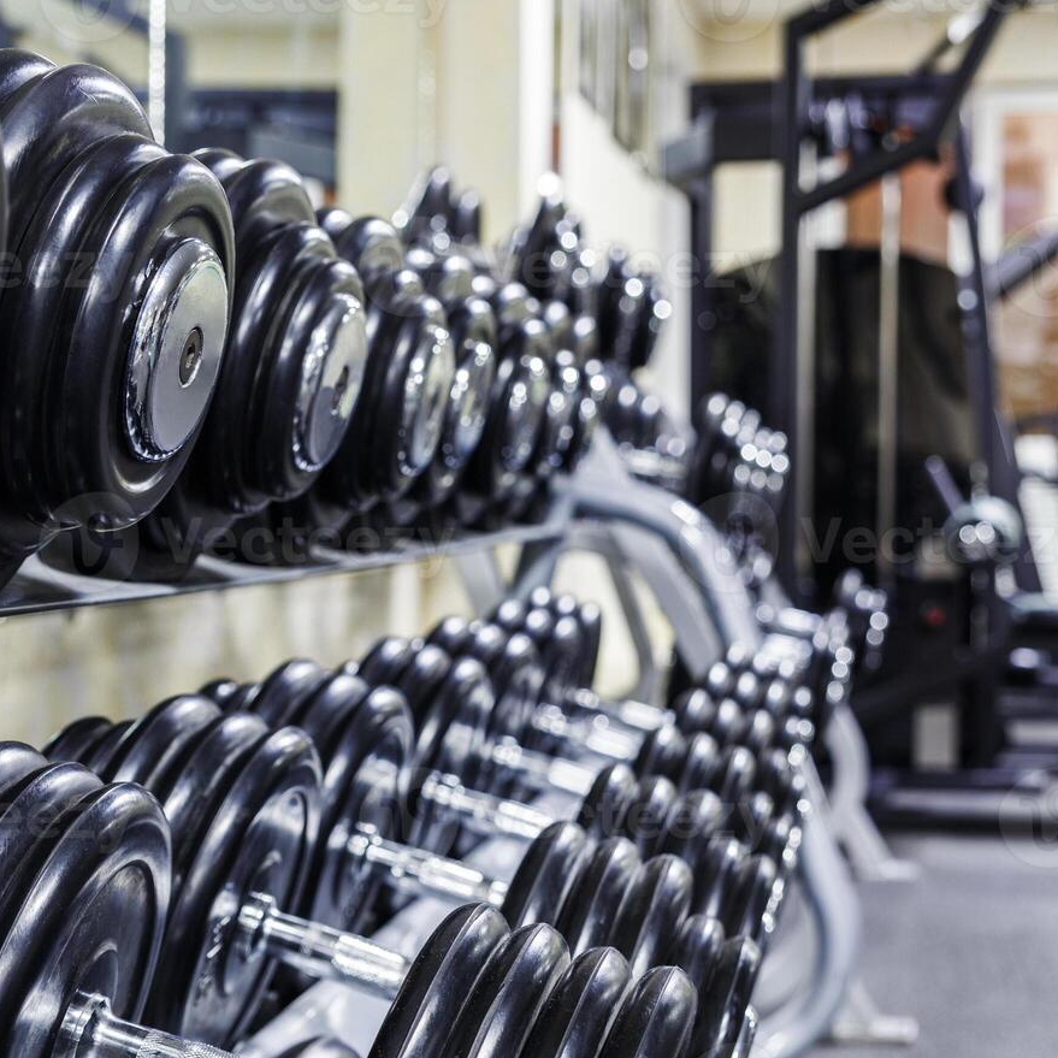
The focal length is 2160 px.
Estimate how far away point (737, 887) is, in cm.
142.4
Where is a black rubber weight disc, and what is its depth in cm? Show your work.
Position in the image: (240, 875)
Opposite edges: (194, 1034), (289, 730)
Size in pixels = sqrt((289 - 194)^2 + (1034 - 730)^2) = 318 px
Real size ≈ 17.8 cm
Depth = focal length * real size / size in pixels = 2160 * 17.8 / 318 = 120.9 cm
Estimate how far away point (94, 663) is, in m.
1.683
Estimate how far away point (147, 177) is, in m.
0.984
